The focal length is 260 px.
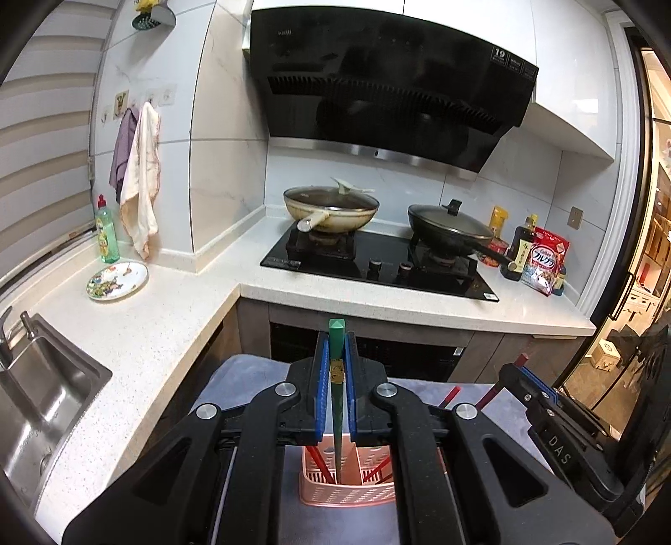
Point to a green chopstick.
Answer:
(336, 403)

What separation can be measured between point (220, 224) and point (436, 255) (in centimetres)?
74.9

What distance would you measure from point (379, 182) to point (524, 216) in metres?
0.78

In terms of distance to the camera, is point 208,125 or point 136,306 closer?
point 136,306

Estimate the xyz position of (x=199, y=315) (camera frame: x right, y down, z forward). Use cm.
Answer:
(-29.8, 9.4, 50.1)

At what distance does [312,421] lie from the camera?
6.7 centimetres

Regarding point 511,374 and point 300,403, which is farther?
point 511,374

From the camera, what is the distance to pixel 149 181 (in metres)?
0.52

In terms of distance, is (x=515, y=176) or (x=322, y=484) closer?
(x=322, y=484)

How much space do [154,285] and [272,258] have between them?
14.19 inches

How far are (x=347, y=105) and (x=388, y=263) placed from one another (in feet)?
1.94

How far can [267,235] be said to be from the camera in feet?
3.12

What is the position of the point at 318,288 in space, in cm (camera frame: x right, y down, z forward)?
(-4.7, 4.3, 66.8)

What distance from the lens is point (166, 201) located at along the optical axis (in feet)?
1.84

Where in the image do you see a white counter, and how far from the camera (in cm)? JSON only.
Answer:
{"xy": [139, 336], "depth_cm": 40.2}

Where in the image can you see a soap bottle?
(106, 231)

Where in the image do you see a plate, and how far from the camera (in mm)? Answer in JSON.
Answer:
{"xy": [118, 280], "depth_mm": 525}

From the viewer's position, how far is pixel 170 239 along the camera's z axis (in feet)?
2.00

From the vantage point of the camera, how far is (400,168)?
1026mm

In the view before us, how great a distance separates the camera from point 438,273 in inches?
32.60

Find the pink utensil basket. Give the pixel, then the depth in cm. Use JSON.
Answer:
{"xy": [348, 489], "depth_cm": 19.5}

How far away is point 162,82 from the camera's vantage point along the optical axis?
412mm

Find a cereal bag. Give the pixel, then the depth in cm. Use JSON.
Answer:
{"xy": [545, 260], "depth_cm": 81.4}
